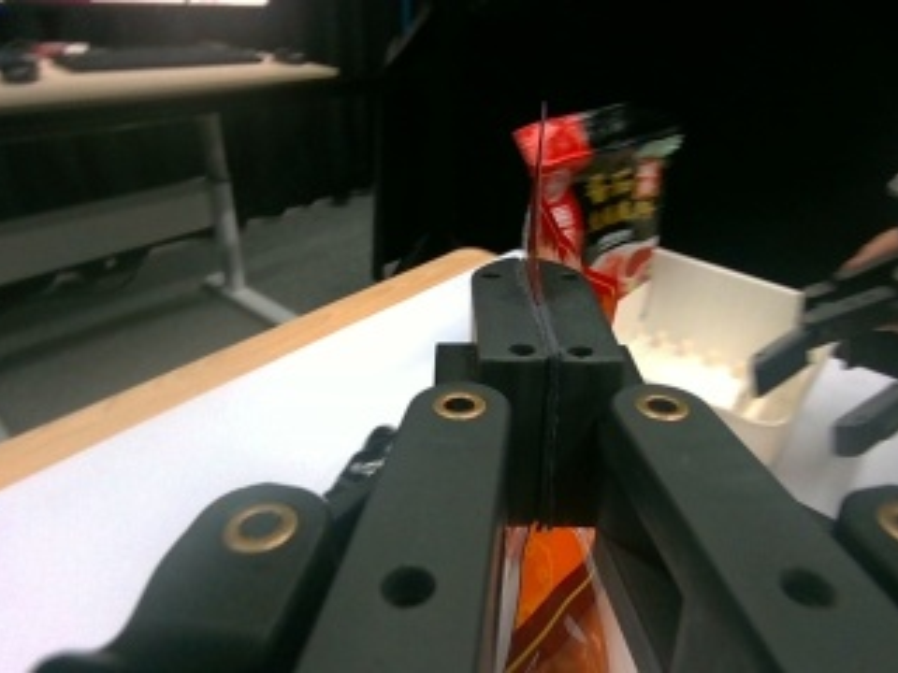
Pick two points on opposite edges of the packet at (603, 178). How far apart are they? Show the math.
Physical span: about 15.8 cm
Edge pixels: (593, 110), (621, 296)
Apparent span = sqrt((621 - 593)^2 + (296 - 110)^2) = 188 px
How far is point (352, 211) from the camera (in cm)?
271.6
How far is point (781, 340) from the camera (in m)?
0.32
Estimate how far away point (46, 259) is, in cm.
155.5
